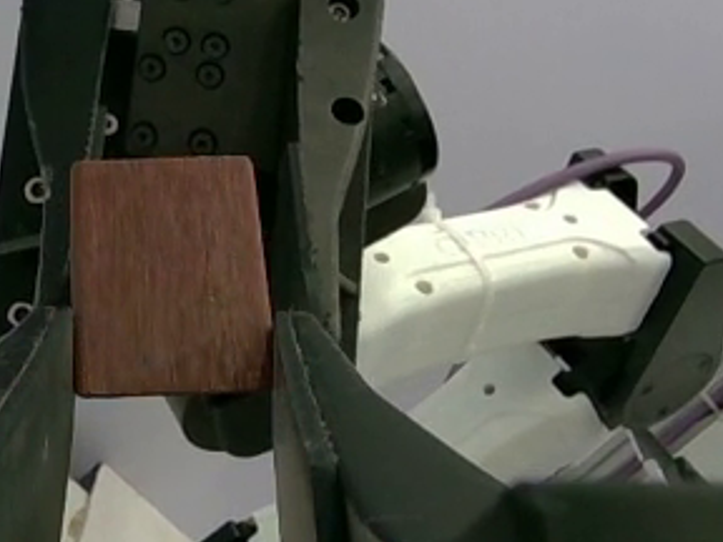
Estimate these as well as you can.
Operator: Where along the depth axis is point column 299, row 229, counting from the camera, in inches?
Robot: ~8.2 in.
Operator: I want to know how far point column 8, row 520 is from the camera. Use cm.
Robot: ~10.3 cm.
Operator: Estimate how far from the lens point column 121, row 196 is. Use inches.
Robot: ~6.0 in.
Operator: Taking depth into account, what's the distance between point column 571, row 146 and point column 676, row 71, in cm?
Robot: ~10.0 cm.
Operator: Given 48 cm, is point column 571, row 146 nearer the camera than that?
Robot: No.
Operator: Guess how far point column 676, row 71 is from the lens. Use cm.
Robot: ~81.2 cm.
